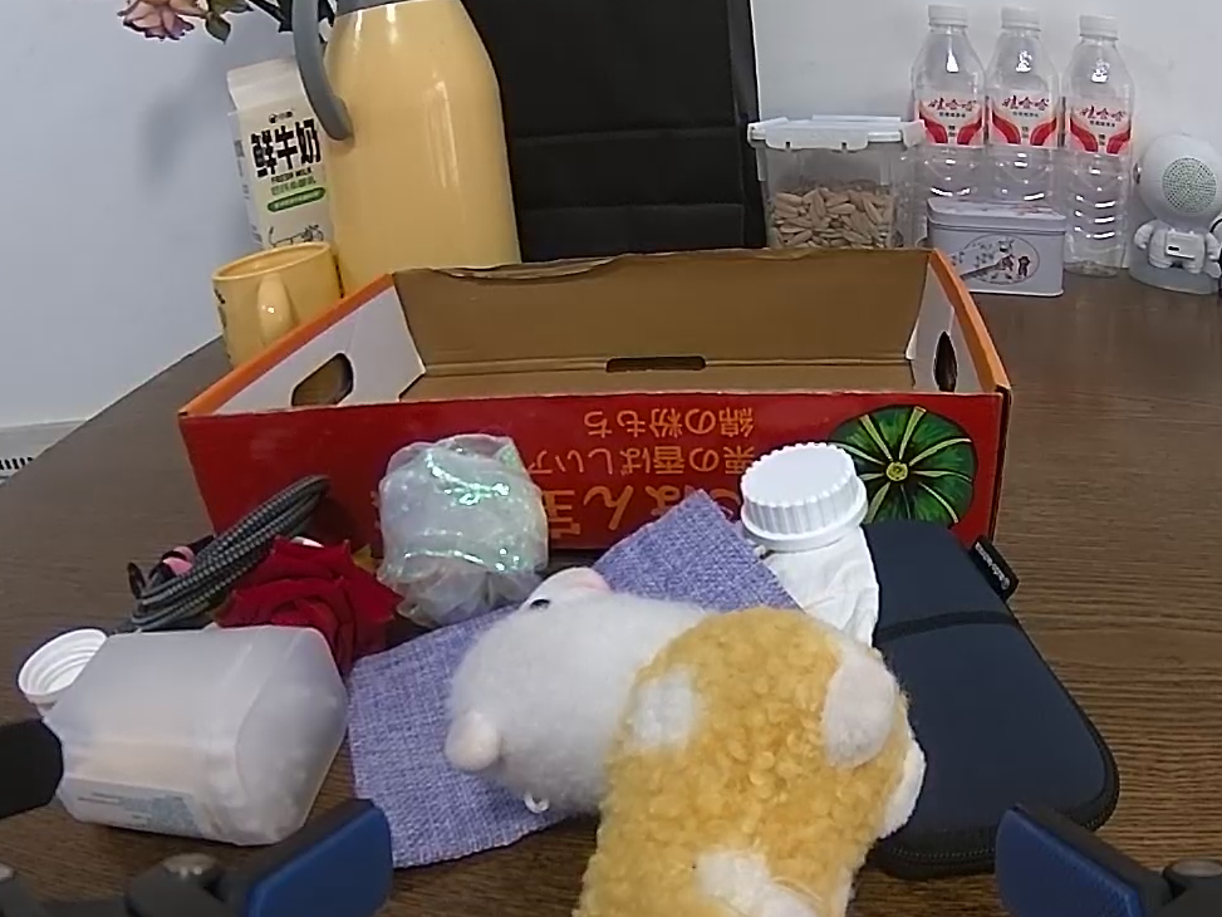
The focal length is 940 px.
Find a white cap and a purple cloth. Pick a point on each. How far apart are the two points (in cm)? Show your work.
White cap: pixel (804, 494), depth ≈ 28.4 cm
Purple cloth: pixel (692, 557), depth ≈ 29.1 cm
Gap across the image ≈ 3.9 cm
Depth gap = 29.1 − 28.4 = 0.7 cm
Total distance = √(gap across the image² + depth gap²) = √(3.9² + 0.7²) = 4.0 cm
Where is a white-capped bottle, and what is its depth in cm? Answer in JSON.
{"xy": [1097, 81], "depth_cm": 62.5}
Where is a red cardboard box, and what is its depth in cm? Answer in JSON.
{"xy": [671, 415], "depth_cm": 32.1}
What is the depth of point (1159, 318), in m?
0.608
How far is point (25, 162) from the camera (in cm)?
87.9
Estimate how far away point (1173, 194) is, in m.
0.637
